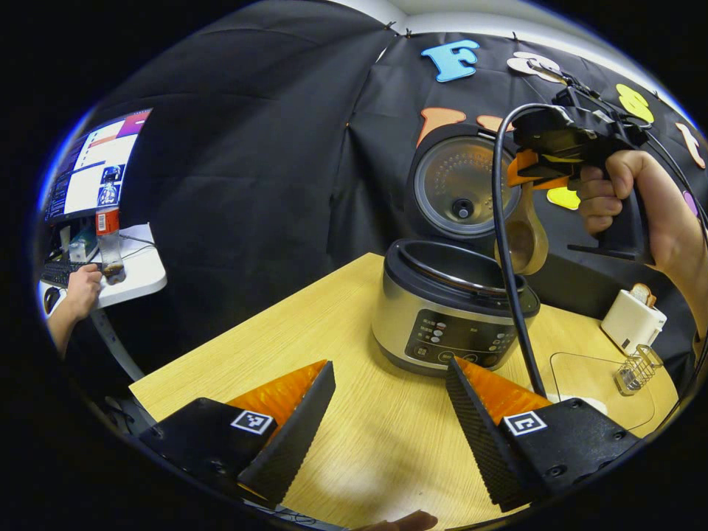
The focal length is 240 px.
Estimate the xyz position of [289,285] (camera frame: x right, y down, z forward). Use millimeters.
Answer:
(-242, 81, 848)

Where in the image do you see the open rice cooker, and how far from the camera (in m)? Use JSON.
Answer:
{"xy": [454, 310], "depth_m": 0.190}

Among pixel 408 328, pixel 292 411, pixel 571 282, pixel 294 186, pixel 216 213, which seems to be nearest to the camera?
pixel 292 411

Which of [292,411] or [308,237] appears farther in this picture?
[308,237]

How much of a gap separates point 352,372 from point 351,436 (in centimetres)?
9.6

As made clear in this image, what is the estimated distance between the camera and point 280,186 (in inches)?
27.92

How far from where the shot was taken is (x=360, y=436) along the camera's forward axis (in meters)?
0.16

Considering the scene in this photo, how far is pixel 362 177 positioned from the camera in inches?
29.91

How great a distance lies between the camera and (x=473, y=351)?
196 millimetres

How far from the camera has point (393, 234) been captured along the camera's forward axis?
0.76 m

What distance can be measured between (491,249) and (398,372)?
0.28 meters

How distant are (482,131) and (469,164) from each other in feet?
0.22

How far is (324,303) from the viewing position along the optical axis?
399 millimetres

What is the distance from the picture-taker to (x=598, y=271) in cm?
39.0

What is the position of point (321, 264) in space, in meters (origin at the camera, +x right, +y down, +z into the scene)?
(-0.123, -0.005, 0.884)

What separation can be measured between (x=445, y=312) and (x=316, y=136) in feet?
2.57

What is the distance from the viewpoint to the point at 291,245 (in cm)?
80.1

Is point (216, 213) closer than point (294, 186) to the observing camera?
Yes
